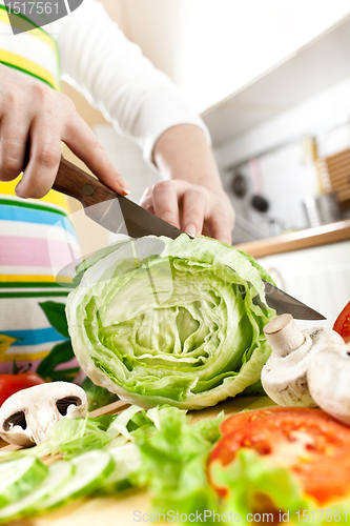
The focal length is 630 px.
<question>distance from the knife at (145,225) to the iceberg lettuce at (169,321)?</question>
<answer>7.9 cm</answer>
<question>Find the true width of the mushroom at (292,360).</question>
<answer>5.4 cm</answer>
<question>Can you estimate how wide the iceberg lettuce at (169,321) actually is?</question>
<answer>14.0 cm</answer>
<question>How far off is the iceberg lettuce at (169,321) from whoever took this picture?</question>
<answer>45.4 cm</answer>
<question>Depth to the mushroom at (292,360), please.</question>
<answer>38.7 cm</answer>
